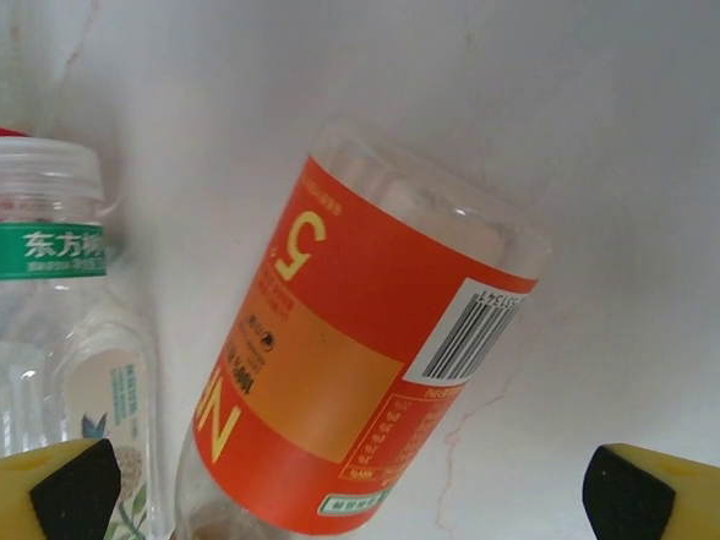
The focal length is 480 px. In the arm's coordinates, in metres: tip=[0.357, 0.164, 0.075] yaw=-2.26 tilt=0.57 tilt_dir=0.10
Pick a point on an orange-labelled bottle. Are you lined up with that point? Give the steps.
Orange-labelled bottle: at (347, 367)
Spot straight below the gripper: (365, 453)
Offset right in the image ≈ -0.002 m
Offset up in the image ≈ 0.019 m
Image right, in the arm's axes = (cos(yaw), sin(yaw)) = (cos(-2.26), sin(-2.26)) = (-0.636, -0.772)
Image up, in the arm's axes = (-sin(yaw), cos(yaw)) = (0.772, -0.636)
Move = offset right × image right + offset up × image up = -0.002 × (-0.636, -0.772) + 0.019 × (0.772, -0.636) = (0.016, -0.011) m
Target = tip + move = (0.357, 0.164) + (0.016, -0.011) = (0.373, 0.153) m
Length of the move = √(0.016² + (-0.011)²) = 0.019 m
Lined up (within 0.02 m)? 0.019 < 0.02, so yes
